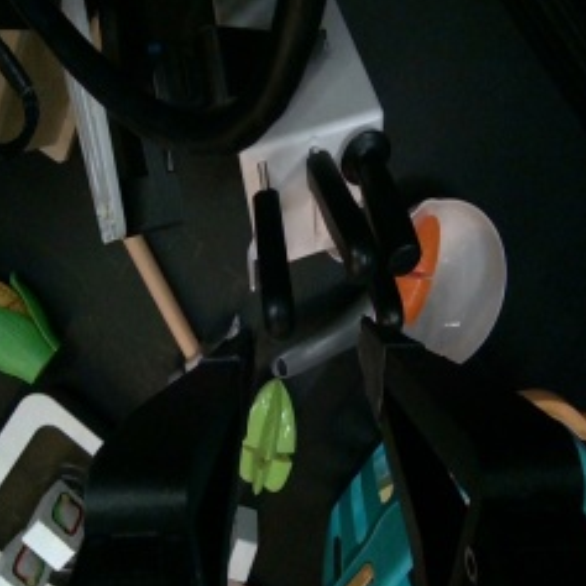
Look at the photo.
- Estimate depth: the thin wooden stick at pixel (169, 310). In centimeters, please. Roughly is fine. Just the number.
= 31
- dist pixel (65, 456) to the teal basket at pixel (379, 557)? In centimeters, please. Roughly is fine. Just the number.
= 26
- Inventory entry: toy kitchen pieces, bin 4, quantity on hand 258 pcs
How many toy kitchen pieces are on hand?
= 258 pcs
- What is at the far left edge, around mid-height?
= It is a toy ear of corn with green husks.
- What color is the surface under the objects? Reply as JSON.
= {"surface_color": "black"}
- Which has more distance from the camera: the teal basket at pixel (379, 557) or pixel (114, 330)?
= pixel (114, 330)
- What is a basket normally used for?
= It is used for holding or carrying things.
